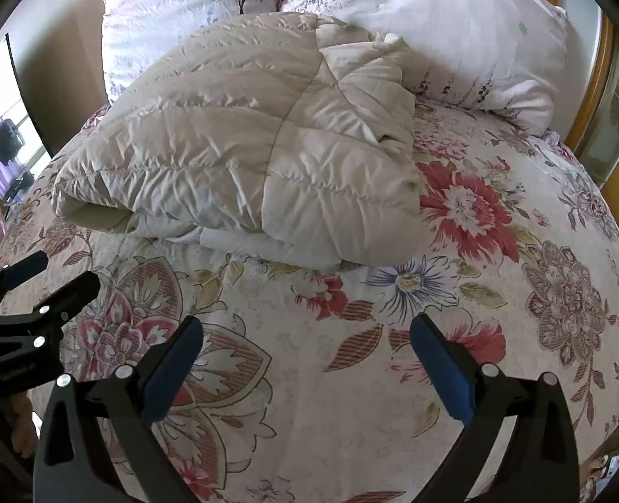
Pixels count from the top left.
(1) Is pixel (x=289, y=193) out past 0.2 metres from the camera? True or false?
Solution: false
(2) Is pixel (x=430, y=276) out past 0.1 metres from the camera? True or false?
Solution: true
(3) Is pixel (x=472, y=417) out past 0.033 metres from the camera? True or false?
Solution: true
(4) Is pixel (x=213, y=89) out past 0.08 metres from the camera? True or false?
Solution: true
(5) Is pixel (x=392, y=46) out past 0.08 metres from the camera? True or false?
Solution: true
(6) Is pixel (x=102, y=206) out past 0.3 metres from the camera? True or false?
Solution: false
